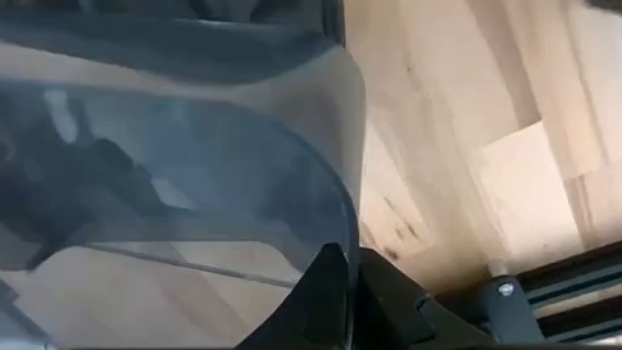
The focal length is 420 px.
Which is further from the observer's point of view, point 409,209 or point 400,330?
point 409,209

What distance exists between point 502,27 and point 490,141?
0.070 metres

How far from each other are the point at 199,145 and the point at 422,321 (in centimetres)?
18.7

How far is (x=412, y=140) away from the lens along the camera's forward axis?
27.1 centimetres

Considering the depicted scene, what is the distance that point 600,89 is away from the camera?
9.67 inches

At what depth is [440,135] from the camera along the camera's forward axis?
0.267 metres

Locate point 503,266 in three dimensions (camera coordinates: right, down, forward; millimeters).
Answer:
(144, 68, 308)

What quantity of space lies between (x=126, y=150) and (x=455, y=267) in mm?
246

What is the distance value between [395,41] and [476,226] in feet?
0.475

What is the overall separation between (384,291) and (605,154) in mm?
260

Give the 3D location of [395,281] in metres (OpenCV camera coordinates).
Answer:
(0.017, 0.021, 0.081)

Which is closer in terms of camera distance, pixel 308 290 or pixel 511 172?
pixel 308 290

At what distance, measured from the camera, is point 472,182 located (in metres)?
0.281

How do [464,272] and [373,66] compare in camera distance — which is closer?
[373,66]

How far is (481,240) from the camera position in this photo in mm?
303

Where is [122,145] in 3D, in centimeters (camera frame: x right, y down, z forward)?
(-10.7, -1.7, 23.5)

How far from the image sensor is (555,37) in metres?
0.235

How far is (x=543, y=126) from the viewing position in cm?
25.9

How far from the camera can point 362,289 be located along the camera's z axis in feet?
0.269

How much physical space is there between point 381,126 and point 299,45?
7.3cm

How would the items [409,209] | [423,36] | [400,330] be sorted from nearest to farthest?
[400,330] → [423,36] → [409,209]

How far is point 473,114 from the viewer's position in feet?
0.850

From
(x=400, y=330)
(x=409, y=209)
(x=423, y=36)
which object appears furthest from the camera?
(x=409, y=209)
